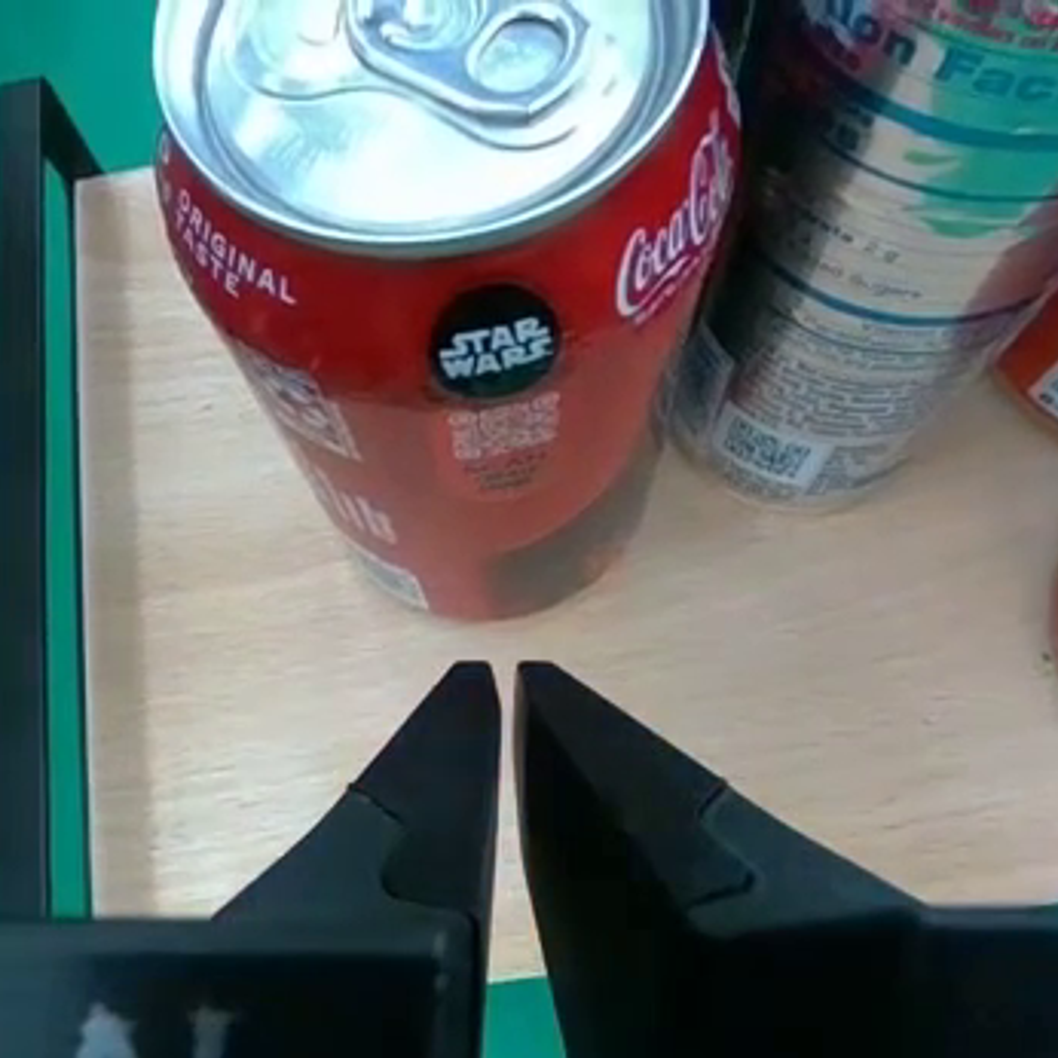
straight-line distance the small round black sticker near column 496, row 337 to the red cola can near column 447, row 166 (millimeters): 17
